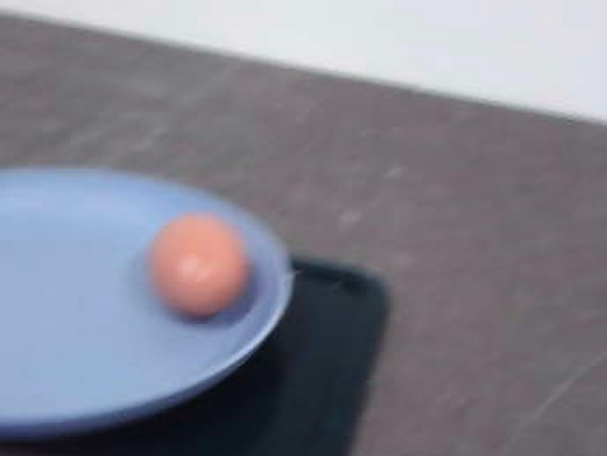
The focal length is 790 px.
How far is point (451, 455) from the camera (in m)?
0.323
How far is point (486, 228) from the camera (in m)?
0.503
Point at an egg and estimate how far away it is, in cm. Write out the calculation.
Location: (199, 264)
Edges: (154, 284), (243, 246)
Size in pixels = √((243 - 154)² + (284 - 246)²) = 97 px
Actual size ≈ 4.1 cm
Distance = focal length × actual size / size in pixels = 790 × 4.1 / 97 = 33.4 cm
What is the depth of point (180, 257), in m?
0.341
